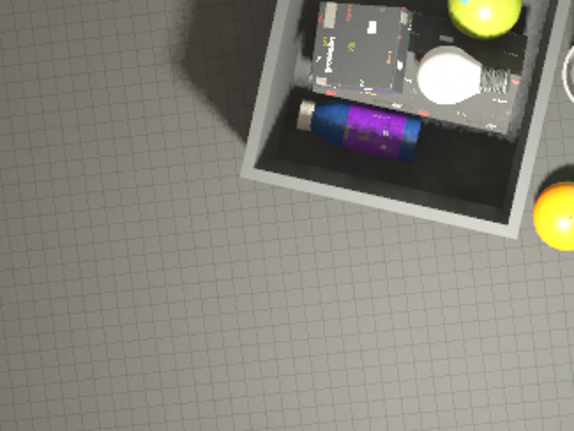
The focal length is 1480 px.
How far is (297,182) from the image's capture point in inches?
53.61

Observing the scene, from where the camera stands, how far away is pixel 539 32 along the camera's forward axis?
148.7 cm

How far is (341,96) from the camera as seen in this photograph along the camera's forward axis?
1.462 meters

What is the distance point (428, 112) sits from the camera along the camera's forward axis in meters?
1.452

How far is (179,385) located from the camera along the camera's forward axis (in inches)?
61.75

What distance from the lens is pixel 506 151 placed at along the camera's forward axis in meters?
1.502
